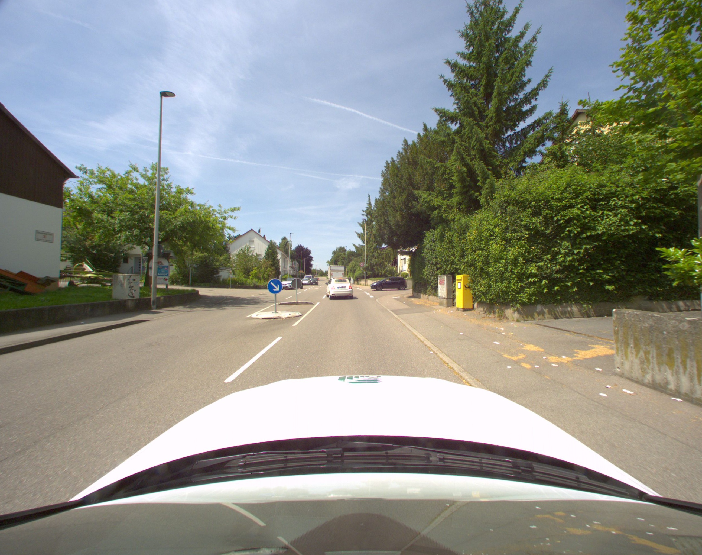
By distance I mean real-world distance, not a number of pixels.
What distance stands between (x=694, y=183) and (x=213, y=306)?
56.6ft

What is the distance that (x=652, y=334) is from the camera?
3158 mm

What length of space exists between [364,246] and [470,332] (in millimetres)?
39769

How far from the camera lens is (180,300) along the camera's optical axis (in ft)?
47.3

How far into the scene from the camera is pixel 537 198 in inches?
291

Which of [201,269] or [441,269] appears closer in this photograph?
[441,269]

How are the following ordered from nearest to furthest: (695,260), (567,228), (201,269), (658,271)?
1. (695,260)
2. (658,271)
3. (567,228)
4. (201,269)

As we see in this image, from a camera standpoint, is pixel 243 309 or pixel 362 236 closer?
pixel 243 309

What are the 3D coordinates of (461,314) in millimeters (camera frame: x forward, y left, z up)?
(8969, -3602, -1286)

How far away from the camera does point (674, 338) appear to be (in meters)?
2.94

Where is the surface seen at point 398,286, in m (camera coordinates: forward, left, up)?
(28.50, -4.62, -1.16)

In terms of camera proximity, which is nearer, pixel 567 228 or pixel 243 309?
pixel 567 228

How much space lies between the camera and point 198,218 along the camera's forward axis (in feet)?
46.6

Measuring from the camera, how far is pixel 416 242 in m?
15.6

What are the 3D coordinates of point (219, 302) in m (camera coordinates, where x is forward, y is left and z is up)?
(16.65, 8.66, -1.65)

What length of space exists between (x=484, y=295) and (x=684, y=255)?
217 inches

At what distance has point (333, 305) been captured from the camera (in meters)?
13.9

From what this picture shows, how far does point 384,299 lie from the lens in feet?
55.2

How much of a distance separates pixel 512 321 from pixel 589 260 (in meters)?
2.71

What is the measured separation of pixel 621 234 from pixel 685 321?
546cm

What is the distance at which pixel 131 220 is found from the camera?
12891 millimetres

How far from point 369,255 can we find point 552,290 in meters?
36.6

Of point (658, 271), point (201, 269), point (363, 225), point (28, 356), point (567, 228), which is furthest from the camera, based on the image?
point (363, 225)
